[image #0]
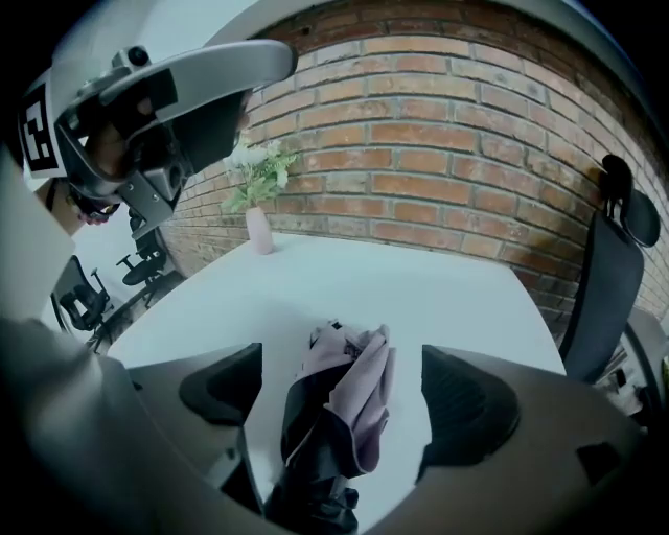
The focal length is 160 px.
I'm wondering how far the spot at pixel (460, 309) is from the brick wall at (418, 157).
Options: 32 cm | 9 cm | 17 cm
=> 32 cm
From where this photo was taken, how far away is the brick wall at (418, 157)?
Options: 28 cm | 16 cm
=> 28 cm
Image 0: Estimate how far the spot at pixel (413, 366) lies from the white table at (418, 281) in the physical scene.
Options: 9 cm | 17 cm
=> 17 cm
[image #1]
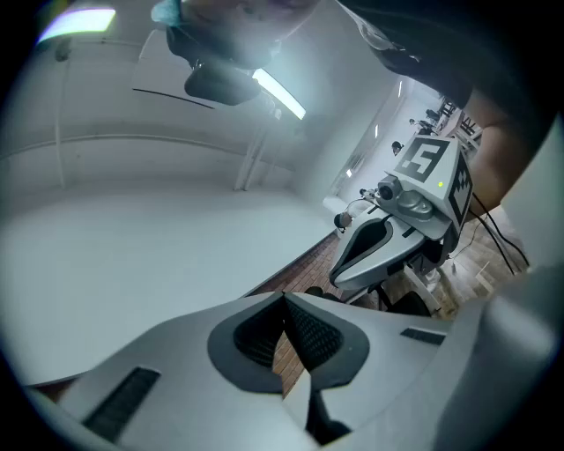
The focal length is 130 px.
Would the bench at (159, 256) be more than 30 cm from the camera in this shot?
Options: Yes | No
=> Yes
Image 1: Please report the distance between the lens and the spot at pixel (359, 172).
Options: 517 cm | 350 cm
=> 517 cm
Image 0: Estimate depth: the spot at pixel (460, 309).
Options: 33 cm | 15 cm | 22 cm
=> 22 cm
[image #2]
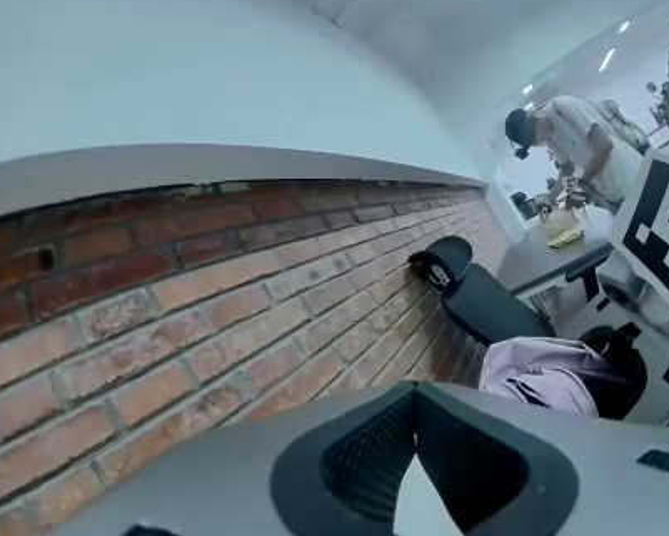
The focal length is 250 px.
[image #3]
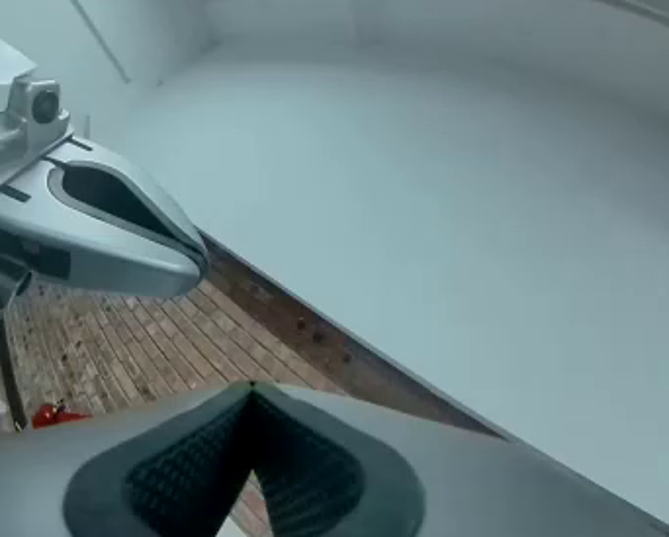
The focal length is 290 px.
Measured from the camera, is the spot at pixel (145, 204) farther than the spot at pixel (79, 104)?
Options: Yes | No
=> No
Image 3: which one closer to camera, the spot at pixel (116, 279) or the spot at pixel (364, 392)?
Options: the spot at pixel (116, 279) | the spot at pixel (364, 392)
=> the spot at pixel (116, 279)
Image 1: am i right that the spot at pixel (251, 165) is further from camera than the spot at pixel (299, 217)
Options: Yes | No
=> No
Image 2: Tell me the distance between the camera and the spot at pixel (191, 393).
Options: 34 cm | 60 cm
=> 34 cm
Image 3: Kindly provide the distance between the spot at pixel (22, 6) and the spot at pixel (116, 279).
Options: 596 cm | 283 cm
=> 283 cm
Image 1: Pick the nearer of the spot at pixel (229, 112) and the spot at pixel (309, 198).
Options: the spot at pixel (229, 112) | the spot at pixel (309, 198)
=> the spot at pixel (229, 112)
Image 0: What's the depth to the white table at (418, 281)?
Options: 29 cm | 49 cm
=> 29 cm
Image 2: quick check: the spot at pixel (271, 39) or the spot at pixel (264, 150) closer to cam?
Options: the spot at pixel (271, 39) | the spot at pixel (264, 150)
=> the spot at pixel (264, 150)
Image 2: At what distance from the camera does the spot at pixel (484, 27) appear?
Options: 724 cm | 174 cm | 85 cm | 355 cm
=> 174 cm
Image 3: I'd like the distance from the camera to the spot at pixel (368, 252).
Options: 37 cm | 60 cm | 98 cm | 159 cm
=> 98 cm
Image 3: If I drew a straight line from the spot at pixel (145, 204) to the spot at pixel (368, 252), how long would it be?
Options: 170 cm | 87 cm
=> 87 cm
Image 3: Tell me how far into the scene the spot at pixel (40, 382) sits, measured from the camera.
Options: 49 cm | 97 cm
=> 97 cm
